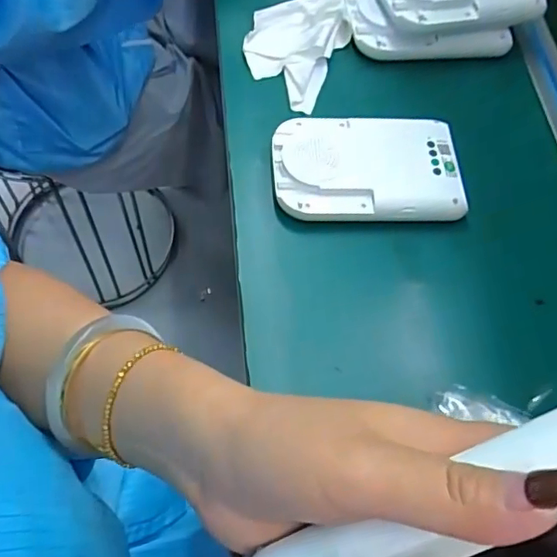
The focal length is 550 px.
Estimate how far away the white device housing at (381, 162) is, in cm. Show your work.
Opposite edges: (272, 174), (461, 175)
Physical size ~ 15.3 cm
Size in the image = sqrt((461 - 272)**2 + (175 - 174)**2) = 189 px
Distance from the camera = focal length * physical size / size in the image = 550 * 15.3 / 189 = 44.5 cm
